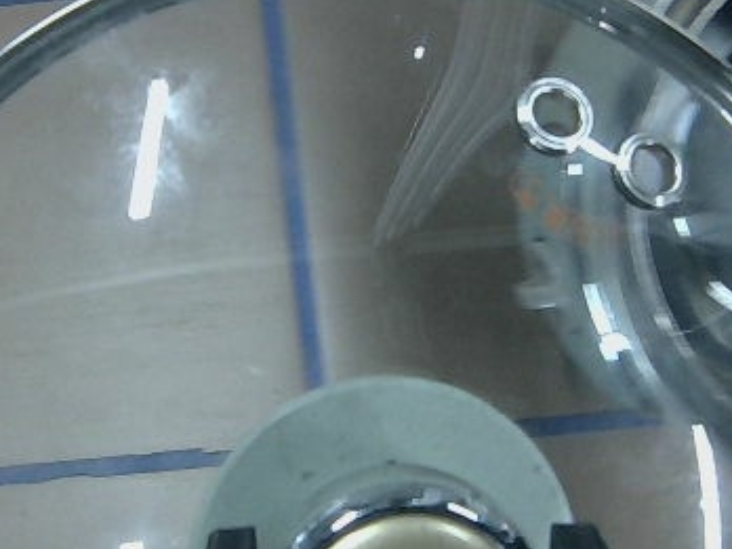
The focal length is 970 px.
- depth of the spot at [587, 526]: 0.16 meters
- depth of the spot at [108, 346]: 0.44 meters
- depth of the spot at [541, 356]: 0.47 meters
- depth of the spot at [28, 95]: 0.21 meters
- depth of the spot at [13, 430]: 0.46 meters
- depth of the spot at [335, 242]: 0.45 meters
